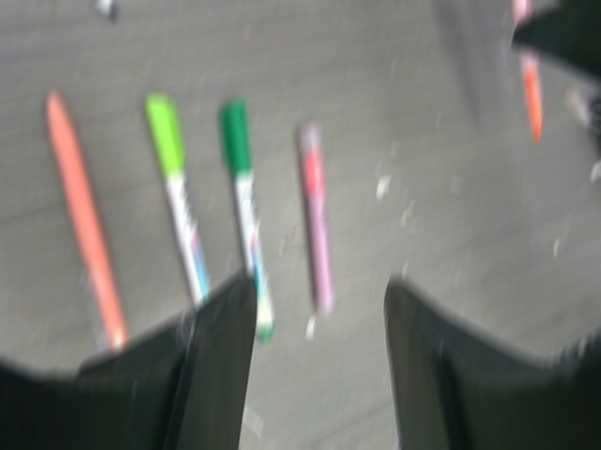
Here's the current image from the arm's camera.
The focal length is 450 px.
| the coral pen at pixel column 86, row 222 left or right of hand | left |
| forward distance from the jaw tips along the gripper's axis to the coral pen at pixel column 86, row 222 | 2.5 inches |
